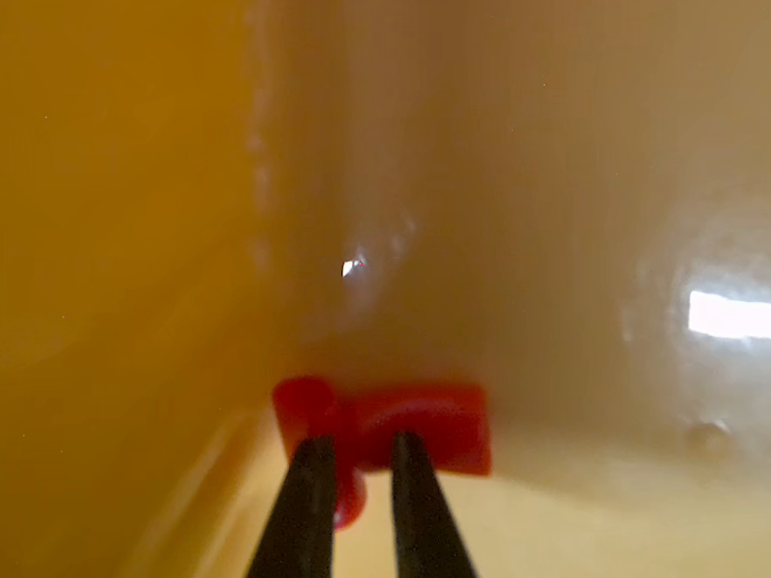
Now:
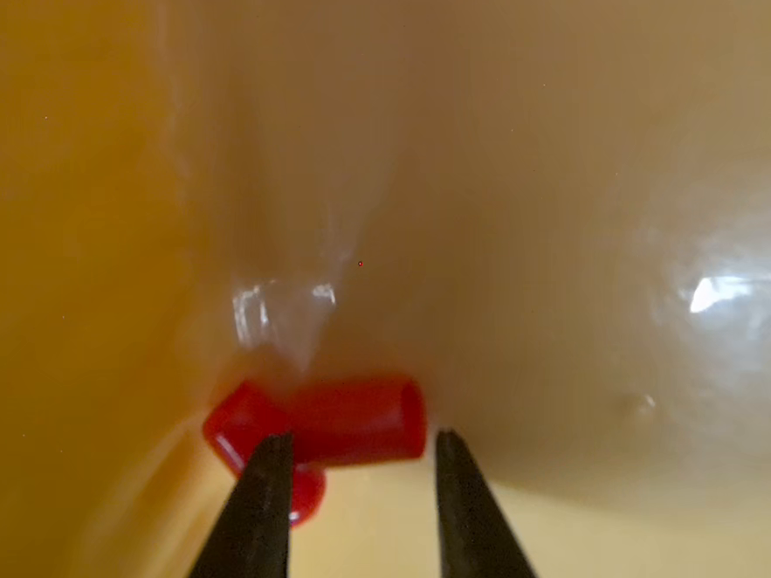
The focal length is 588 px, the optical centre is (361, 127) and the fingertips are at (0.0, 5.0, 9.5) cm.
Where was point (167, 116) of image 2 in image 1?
[256, 95]
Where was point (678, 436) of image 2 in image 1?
[752, 469]
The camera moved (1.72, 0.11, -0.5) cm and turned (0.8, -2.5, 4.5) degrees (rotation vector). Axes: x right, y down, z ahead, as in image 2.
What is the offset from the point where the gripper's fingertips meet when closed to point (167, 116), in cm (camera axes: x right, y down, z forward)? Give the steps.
Same point in image 1: (256, 95)
Lens distortion: small
Corrected for the turn = (256, 95) rotated by (-0.8, 2.5, -4.5) degrees = (280, 111)
Disparity in x = 280 − 167 = 113 px
Pixels from centre = 280 − 361 = -81 px
Depth = (focal length × move right − pixels from centre × move ahead) / disparity = (588 × 1.72 − (-81) × (-0.5)) / 113 = (1011.36 − 40.5) / 113 = 970.86 / 113 = 8.6 cm
Right of the camera = (x − centre x) × depth / focal length = (167 − 361) × 8.6 / 588 = -2.8 cm
Down from the camera = (y − centre y) × depth / focal length = (116 − 127) × 8.6 / 588 = -0.2 cm
Offset = (right, down, depth) − fingertips = (-2.8, -0.2, 8.6) − (0.0, 5.0, 9.5) = (-2.8, -5.2, -0.9) cm
Would closing now pinch that exact spot? no
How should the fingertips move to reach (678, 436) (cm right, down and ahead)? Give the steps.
Same point in image 1: (752, 469)
Lens distortion: small
Corrected for the turn = (752, 469) rotated by (-0.8, 2.5, -4.5) degrees = (821, 457)
Disparity in x = 821 − 678 = 143 px
Pixels from centre = 821 − 361 = 460 px
Depth = (focal length × move right − pixels from centre × move ahead) / disparity = (588 × 1.72 − 460 × (-0.5)) / 143 = (1011.36 − (-230)) / 143 = 1241.36 / 143 = 8.7 cm
Right of the camera ≈ 4.7 cm
Down from the camera ≈ 4.3 cm
Offset = (right, down, depth) − fingertips = (4.7, 4.3, 8.7) − (0.0, 5.0, 9.5) = (4.7, -0.7, -0.8) cm
Would closing now pinch that exact spot? maybe
